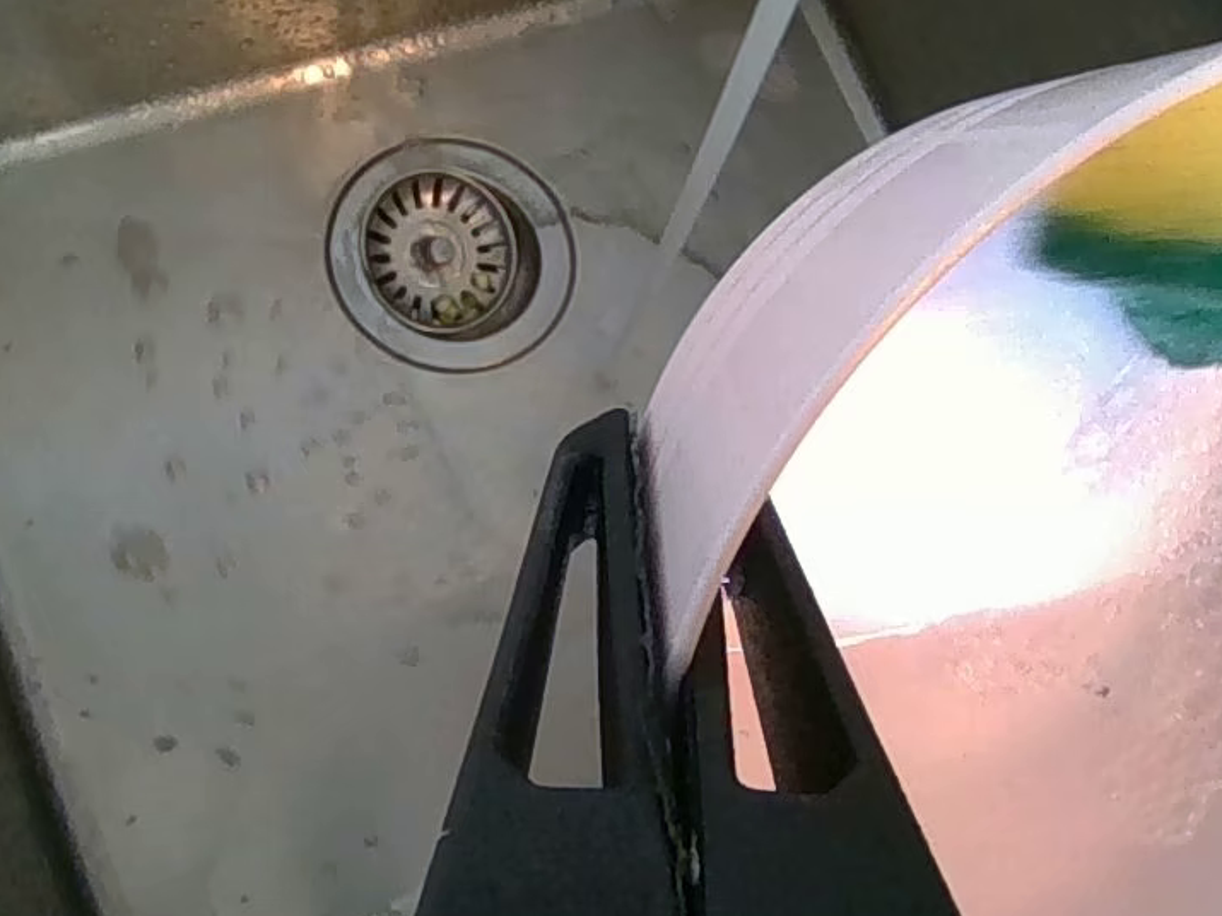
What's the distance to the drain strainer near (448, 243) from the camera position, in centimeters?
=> 51.9cm
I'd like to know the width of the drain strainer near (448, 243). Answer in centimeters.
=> 11.3cm
